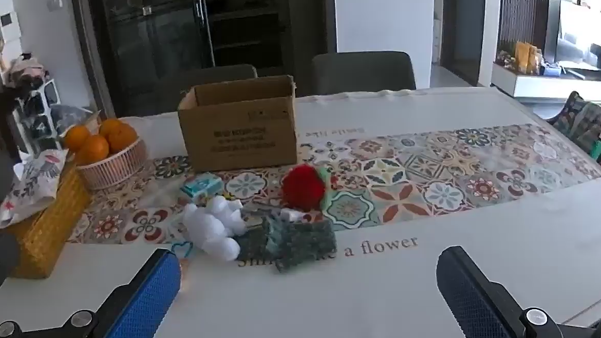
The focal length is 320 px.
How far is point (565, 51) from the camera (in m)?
2.38
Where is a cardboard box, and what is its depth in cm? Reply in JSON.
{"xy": [239, 124], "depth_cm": 59.2}
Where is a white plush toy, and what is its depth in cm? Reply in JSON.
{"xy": [213, 224], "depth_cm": 44.3}
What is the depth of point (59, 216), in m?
0.47
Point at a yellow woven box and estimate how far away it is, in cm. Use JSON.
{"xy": [41, 236], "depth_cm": 39.9}
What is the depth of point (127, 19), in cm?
156.4
